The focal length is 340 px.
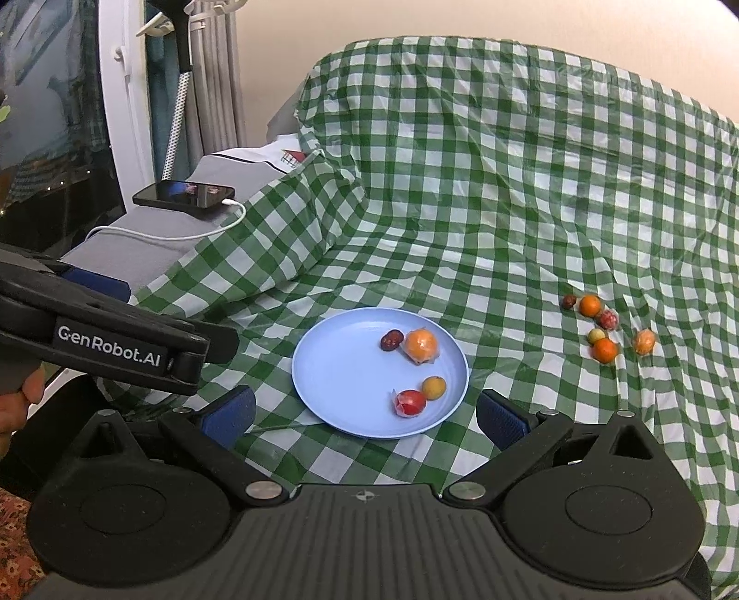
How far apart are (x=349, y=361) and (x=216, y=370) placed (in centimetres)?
16.6

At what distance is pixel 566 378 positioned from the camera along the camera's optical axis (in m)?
0.379

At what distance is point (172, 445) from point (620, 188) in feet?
2.578

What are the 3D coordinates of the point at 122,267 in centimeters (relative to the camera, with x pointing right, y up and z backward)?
(-27.7, 4.7, -31.8)

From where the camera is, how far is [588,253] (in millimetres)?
557

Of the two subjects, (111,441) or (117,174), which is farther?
(117,174)

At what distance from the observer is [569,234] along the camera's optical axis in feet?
1.895

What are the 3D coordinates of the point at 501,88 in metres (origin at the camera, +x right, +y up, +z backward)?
(0.272, 0.445, -0.557)

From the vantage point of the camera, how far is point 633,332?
432mm

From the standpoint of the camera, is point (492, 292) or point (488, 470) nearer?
point (488, 470)

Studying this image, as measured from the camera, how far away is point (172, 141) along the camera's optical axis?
0.676 metres

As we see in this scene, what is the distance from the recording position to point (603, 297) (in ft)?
1.662

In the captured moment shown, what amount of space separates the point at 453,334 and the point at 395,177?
0.388m

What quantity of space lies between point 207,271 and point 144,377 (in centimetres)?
33.8

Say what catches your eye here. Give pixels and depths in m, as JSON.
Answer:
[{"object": "wrapped orange", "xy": [644, 341], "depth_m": 0.396}, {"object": "plate", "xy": [342, 369], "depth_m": 0.401}, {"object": "dark date", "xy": [568, 302], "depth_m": 0.488}]

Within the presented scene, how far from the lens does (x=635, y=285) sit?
51.5cm

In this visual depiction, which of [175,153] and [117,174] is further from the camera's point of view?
[117,174]

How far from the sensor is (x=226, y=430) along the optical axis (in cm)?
9.9
